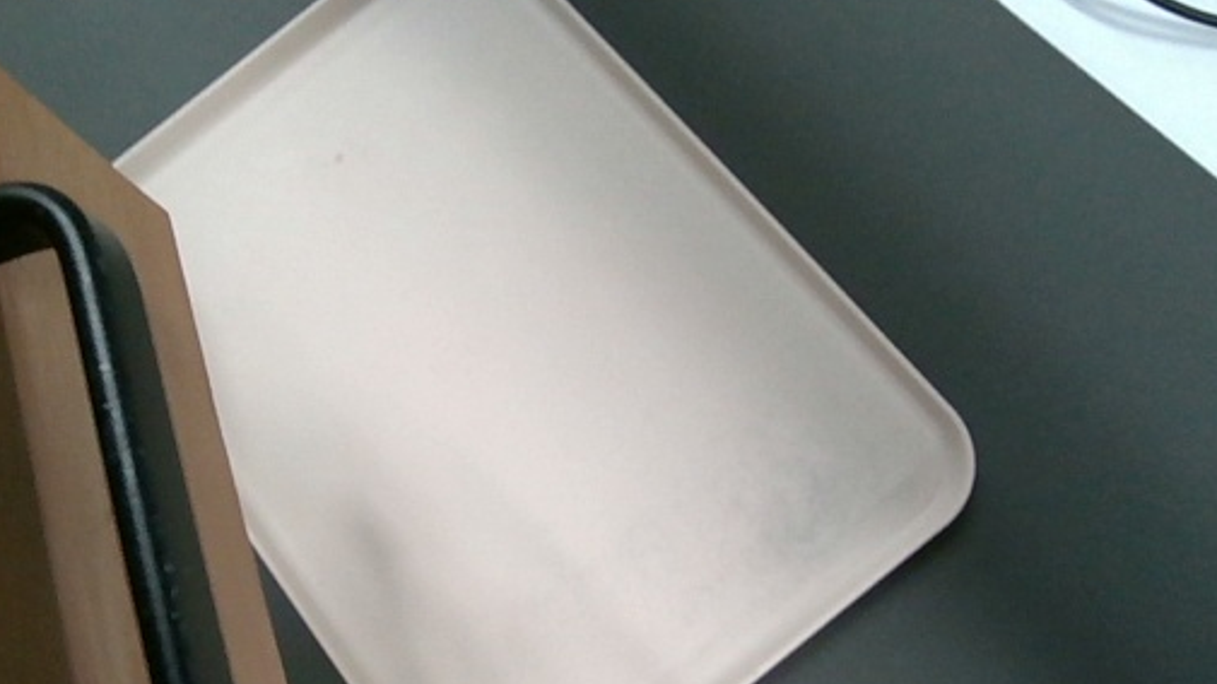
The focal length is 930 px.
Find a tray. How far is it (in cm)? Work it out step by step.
Location: (577, 446)
Edges: (248, 58), (750, 681)
Apparent size = √((750 − 248)² + (681 − 58)²) = 800 px
True size ≈ 38.4 cm
Distance from the camera = focal length × true size / apparent size = 930 × 38.4 / 800 = 44.6 cm
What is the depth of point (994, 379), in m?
0.397
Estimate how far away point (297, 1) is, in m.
0.472
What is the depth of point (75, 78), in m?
0.480
